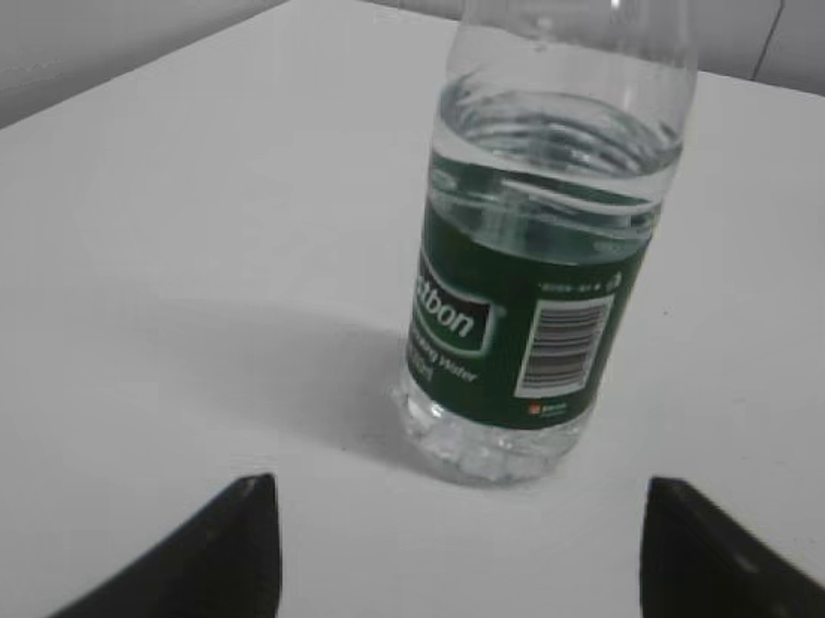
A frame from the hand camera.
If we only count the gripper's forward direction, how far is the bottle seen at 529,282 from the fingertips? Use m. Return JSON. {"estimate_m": 0.063}
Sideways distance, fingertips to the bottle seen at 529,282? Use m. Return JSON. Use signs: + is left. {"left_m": -0.017}
